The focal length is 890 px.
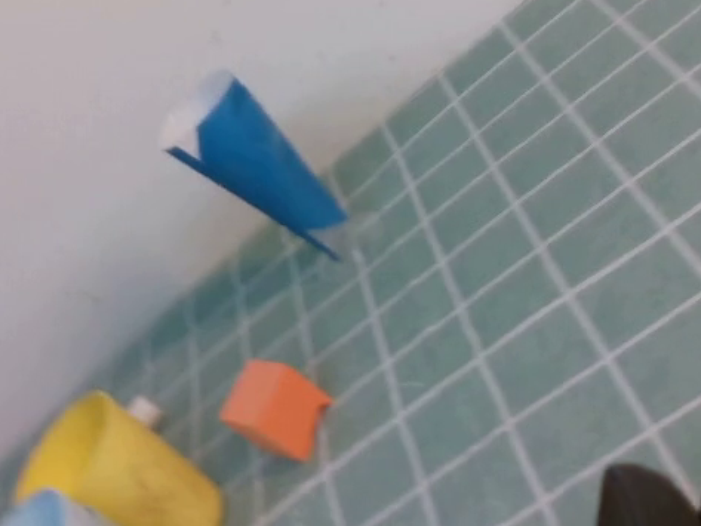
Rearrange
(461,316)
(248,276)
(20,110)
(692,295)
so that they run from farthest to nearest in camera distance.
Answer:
(248,276) → (20,110) → (461,316) → (692,295)

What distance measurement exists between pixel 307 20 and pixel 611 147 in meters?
0.194

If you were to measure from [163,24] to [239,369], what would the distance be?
197mm

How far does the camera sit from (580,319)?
35.7 cm

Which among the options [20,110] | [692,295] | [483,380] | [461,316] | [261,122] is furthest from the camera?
[20,110]

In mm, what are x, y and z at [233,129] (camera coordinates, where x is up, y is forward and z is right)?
(64, 430, -56)

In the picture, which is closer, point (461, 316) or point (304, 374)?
point (461, 316)

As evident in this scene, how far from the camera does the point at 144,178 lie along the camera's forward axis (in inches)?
21.70

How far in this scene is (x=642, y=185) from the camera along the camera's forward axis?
0.378 m

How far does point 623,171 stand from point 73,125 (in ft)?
1.018

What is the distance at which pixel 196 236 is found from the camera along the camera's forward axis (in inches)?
22.94

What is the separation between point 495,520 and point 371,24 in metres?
0.300

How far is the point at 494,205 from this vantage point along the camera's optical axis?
435mm

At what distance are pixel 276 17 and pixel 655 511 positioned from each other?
0.444 meters

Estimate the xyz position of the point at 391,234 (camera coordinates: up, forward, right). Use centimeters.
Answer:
(1.5, 47.7, 2.2)

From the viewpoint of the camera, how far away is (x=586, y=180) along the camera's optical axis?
0.402 m

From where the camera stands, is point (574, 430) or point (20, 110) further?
point (20, 110)

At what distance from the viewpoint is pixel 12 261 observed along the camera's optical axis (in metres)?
0.571

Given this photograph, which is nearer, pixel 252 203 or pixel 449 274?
pixel 449 274

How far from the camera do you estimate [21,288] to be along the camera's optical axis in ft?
1.921

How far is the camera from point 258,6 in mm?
498

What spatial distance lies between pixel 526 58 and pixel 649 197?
0.146m

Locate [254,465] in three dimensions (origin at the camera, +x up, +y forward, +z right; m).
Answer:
(-0.102, 0.446, -0.048)
